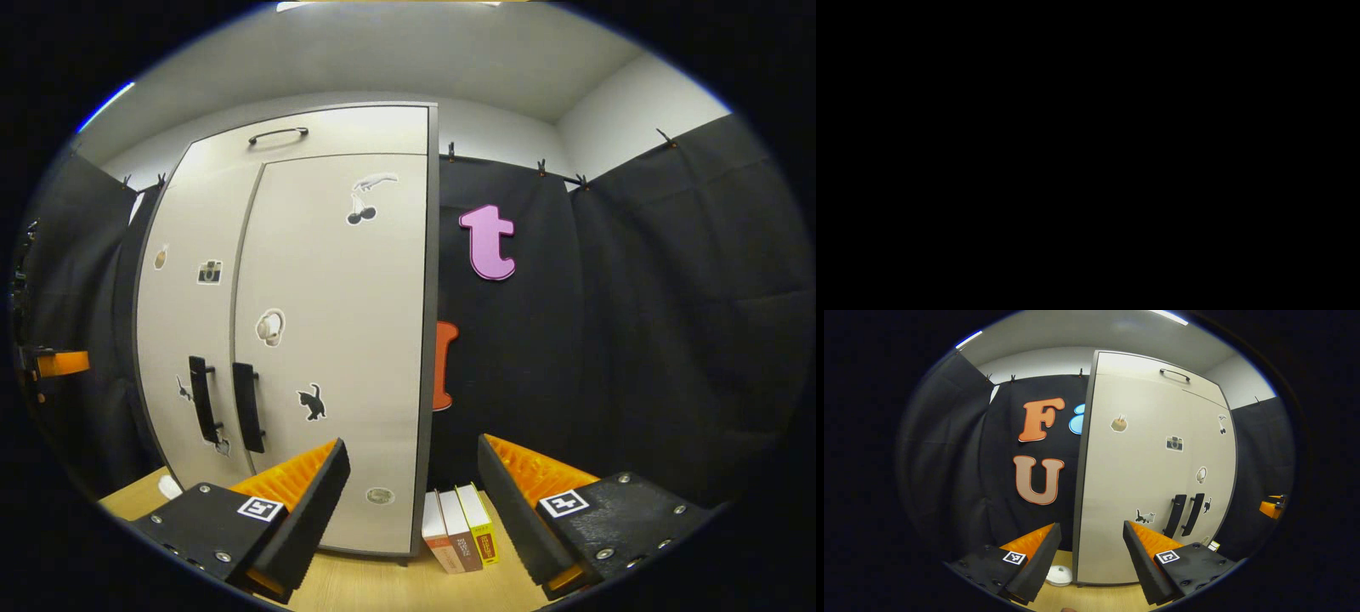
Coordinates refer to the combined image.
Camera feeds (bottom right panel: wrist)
more distant: the surface at (x=1052, y=386) or the surface at (x=1100, y=463) - the surface at (x=1052, y=386)
depth gap the surface at (x=995, y=512) vs the surface at (x=1100, y=452) - 38.3 centimeters
point-to-point distance the surface at (x=1052, y=386)–the surface at (x=987, y=404) - 53.8 centimeters
camera depth of the surface at (x=987, y=404) - 70.3 centimeters
